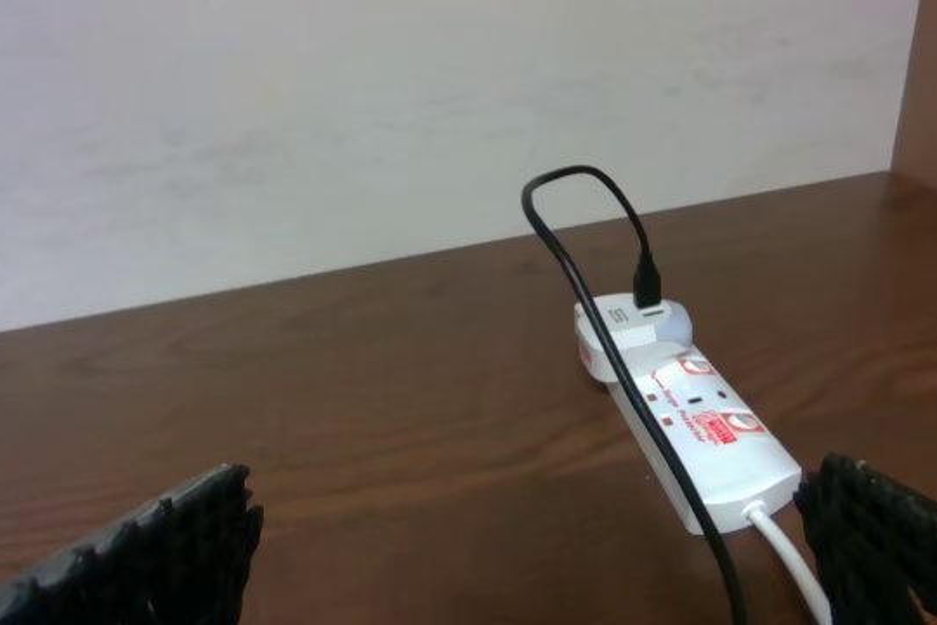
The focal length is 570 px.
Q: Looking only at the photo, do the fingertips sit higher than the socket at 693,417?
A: No.
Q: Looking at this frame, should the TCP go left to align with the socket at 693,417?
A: No.
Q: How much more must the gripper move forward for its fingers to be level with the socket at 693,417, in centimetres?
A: Something like 19.1 cm.
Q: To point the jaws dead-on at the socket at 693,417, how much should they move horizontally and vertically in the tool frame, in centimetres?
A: The gripper should go 9.9 cm to the right and 11.4 cm down.
